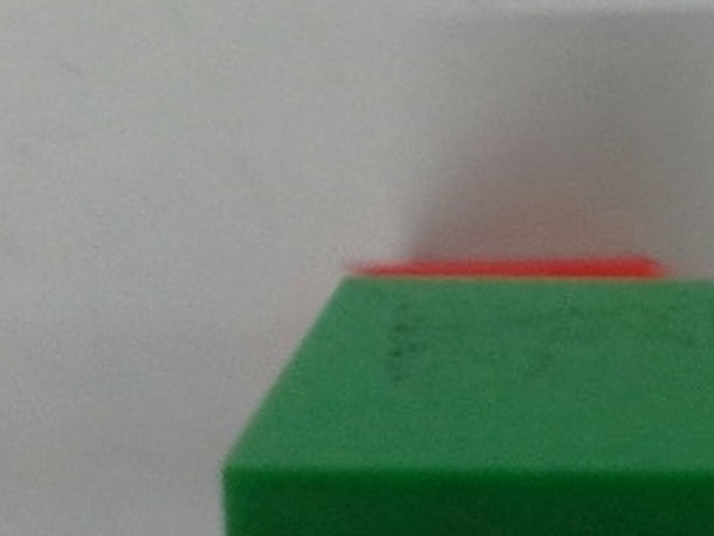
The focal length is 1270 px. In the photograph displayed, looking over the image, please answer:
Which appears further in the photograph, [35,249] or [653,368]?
[35,249]

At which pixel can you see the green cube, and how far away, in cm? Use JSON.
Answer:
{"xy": [647, 531], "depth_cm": 7.7}

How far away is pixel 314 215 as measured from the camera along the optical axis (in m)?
0.255

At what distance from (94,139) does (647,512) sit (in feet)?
0.656

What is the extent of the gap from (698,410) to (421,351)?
26 mm

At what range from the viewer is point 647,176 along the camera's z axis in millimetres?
246

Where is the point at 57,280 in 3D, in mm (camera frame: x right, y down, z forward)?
(-59, 3, 262)

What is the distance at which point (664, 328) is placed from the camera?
0.119m

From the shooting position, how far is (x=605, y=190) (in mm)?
247

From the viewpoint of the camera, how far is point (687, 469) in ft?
0.254

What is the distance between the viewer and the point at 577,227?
0.812ft

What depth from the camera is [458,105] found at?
0.251 m

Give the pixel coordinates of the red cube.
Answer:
(506, 266)

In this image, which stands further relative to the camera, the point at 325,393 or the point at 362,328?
the point at 362,328

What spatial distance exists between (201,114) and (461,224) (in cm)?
5.5

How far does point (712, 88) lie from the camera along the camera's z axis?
0.801 ft

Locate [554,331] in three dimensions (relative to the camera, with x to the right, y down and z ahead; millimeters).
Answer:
(18, 6, 115)

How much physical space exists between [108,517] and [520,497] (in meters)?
0.196

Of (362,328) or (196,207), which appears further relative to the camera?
(196,207)
